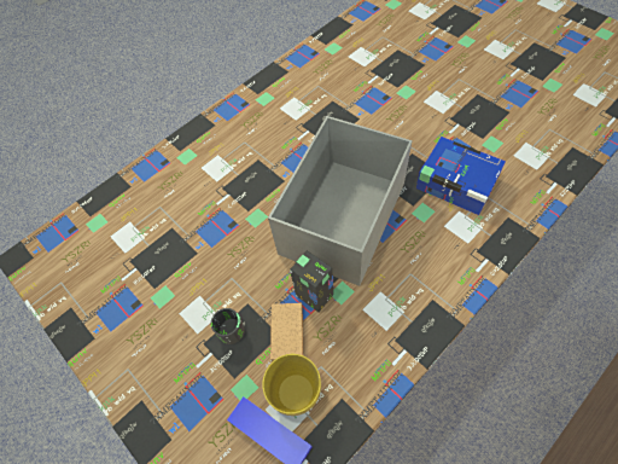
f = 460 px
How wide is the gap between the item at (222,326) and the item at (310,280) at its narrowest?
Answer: About 8.0 centimeters.
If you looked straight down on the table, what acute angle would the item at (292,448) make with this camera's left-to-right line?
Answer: About 34°.
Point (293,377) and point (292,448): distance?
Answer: About 8.4 centimeters.
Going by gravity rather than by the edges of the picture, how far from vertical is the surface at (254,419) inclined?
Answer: About 90°.
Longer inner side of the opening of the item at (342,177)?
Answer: About 18.2 centimeters.
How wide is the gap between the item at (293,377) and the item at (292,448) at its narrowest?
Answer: About 1.2 centimeters.
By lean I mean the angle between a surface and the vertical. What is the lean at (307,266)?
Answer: About 90°.
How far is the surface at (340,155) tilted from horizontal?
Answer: About 90°.
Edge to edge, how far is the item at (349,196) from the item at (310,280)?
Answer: About 1.6 centimeters.
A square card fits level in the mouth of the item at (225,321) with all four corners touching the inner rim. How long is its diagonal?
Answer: About 3.4 centimeters.
